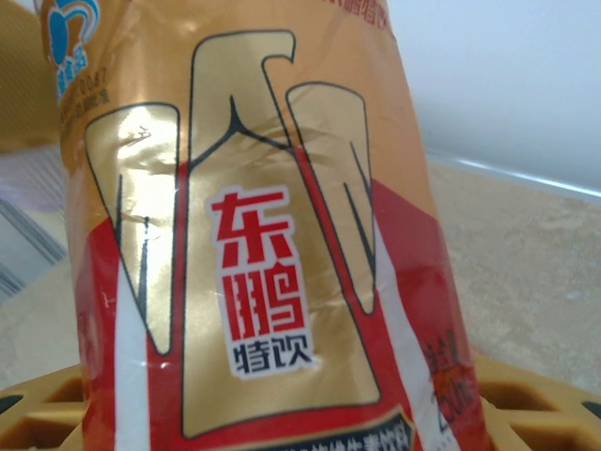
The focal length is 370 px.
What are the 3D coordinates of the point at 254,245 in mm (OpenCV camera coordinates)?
(-7, 3, 55)

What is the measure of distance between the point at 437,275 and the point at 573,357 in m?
0.39

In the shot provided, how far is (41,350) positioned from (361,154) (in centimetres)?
54.9

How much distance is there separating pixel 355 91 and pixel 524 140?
624mm

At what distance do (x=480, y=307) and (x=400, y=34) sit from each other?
1.459ft

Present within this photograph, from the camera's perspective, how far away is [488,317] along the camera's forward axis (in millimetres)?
391

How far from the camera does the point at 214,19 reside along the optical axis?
0.201 ft

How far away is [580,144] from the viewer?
52.7 cm

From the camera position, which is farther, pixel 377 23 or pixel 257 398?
pixel 377 23

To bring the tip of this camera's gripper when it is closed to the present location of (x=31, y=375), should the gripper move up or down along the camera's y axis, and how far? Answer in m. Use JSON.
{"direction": "down", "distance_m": 0.149}

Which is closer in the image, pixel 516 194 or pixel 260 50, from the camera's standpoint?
pixel 260 50

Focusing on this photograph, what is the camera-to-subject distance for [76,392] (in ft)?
0.23

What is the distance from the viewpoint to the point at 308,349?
53mm

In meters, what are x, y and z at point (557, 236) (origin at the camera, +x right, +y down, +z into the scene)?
(0.315, 0.016, 0.446)

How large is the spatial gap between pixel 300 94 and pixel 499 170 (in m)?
0.58

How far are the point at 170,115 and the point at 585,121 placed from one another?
625 mm

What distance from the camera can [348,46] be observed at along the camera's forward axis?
6.6 centimetres

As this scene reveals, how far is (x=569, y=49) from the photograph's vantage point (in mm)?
469

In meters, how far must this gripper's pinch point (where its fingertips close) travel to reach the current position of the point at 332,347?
0.04

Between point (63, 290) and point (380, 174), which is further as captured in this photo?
point (63, 290)

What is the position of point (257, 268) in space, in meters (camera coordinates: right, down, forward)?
(-0.006, 0.007, 0.054)

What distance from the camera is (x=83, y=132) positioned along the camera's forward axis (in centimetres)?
6.0

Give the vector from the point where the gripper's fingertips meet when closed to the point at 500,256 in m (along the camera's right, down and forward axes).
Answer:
(0.242, 0.005, 0.347)

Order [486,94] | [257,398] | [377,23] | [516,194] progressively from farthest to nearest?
[486,94] > [516,194] > [377,23] > [257,398]

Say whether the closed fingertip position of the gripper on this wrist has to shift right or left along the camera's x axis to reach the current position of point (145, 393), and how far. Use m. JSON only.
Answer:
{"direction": "left", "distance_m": 0.021}

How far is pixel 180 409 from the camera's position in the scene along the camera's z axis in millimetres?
48

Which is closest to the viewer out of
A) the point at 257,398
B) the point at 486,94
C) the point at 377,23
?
the point at 257,398
